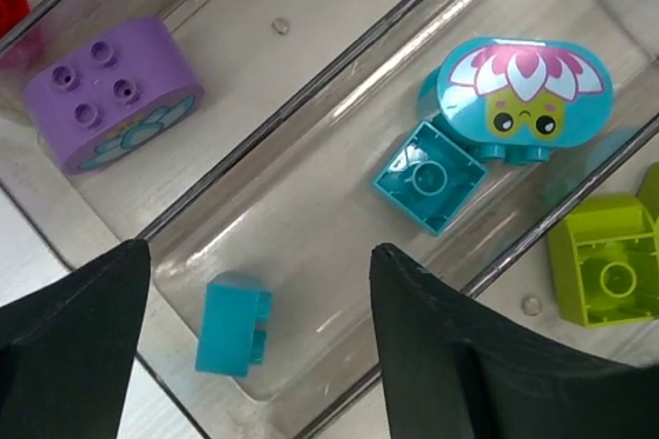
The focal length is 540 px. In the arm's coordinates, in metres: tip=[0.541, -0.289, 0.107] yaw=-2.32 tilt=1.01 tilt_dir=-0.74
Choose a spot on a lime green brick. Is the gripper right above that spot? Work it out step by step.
Lime green brick: pixel (607, 269)
Where the gripper would land: (264, 255)
Error right in the image ≈ 0.129 m
Error up in the image ≈ -0.005 m
Image right, in the arm's axes = (cos(yaw), sin(yaw)) = (cos(-2.32), sin(-2.32)) = (-0.681, -0.732)
Image up, in the arm's axes = (-sin(yaw), cos(yaw)) = (0.732, -0.681)
Move = error right · image right + error up · image up = 0.129 · (-0.681, -0.732) + (-0.005) · (0.732, -0.681) = (-0.092, -0.091) m
Goal = tip + move = (0.541, -0.289) + (-0.092, -0.091) = (0.449, -0.380) m
Distance to move = √((-0.092)² + (-0.091)²) = 0.129 m
Lined up (within 0.02 m)? 0.129 ≥ 0.02, so no
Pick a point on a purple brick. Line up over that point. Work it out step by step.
Purple brick: pixel (97, 104)
Where the gripper would land: (264, 255)
Error right in the image ≈ -0.057 m
Error up in the image ≈ 0.052 m
Image right, in the arm's axes = (cos(yaw), sin(yaw)) = (cos(-2.32), sin(-2.32)) = (-0.681, -0.732)
Image up, in the arm's axes = (-sin(yaw), cos(yaw)) = (0.732, -0.681)
Move = error right · image right + error up · image up = -0.057 · (-0.681, -0.732) + 0.052 · (0.732, -0.681) = (0.077, 0.006) m
Goal = tip + move = (0.541, -0.289) + (0.077, 0.006) = (0.618, -0.283) m
Distance to move = √(0.077² + 0.006²) = 0.077 m
Lined up before the move (within 0.02 m)? 0.077 ≥ 0.02, so no
